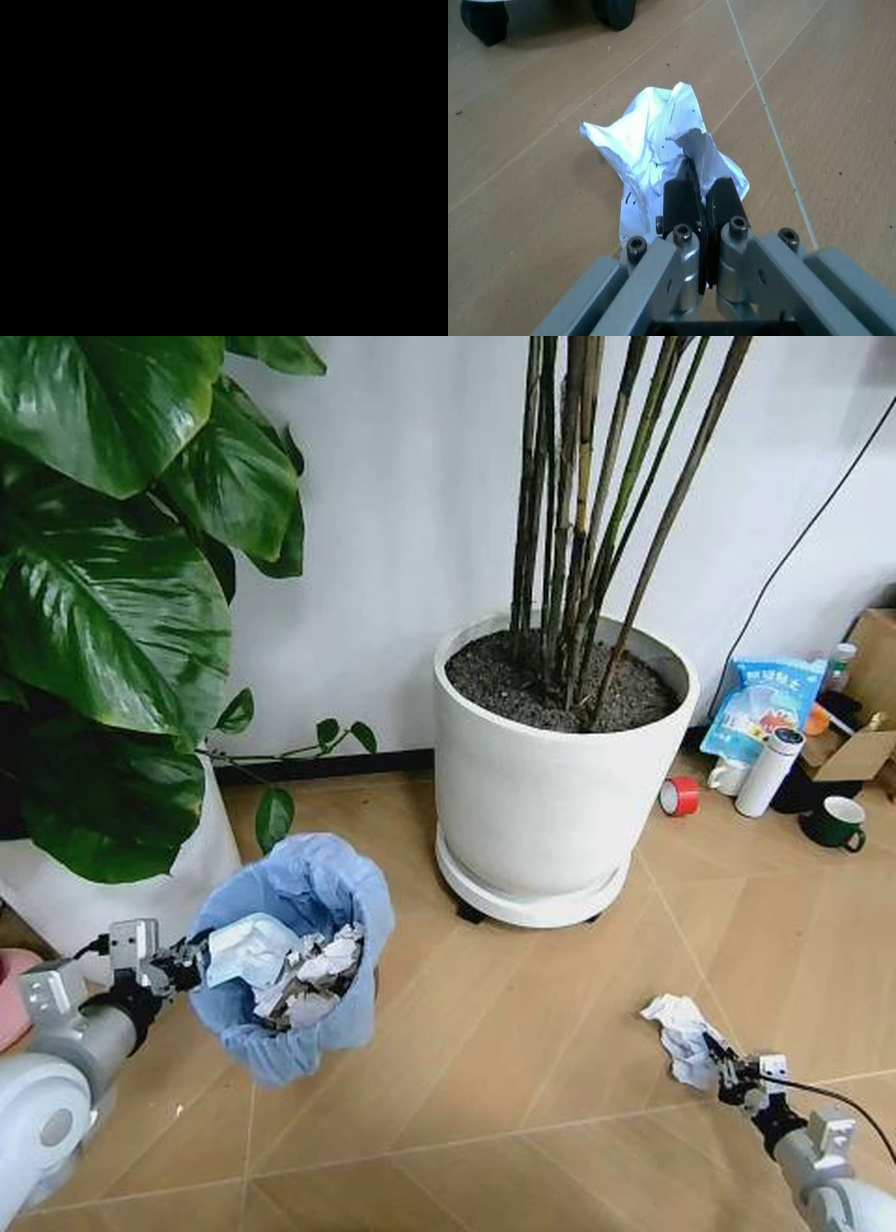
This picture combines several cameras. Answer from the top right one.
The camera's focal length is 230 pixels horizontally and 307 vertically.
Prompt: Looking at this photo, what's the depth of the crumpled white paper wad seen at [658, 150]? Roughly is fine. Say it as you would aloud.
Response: seven inches

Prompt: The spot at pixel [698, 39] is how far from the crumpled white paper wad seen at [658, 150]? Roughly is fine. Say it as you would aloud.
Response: nine inches

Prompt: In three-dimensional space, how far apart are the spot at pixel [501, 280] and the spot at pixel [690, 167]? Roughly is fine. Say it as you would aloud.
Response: seven inches

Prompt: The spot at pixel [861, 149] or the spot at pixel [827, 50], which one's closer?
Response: the spot at pixel [861, 149]

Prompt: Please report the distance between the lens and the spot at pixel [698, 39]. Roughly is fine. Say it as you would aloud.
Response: thirteen inches

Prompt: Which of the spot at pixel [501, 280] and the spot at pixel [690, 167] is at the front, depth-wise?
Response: the spot at pixel [690, 167]

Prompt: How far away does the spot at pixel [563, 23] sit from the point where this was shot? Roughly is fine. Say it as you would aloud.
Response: seventeen inches

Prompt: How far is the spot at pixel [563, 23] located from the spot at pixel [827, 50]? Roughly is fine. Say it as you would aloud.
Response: seventeen inches

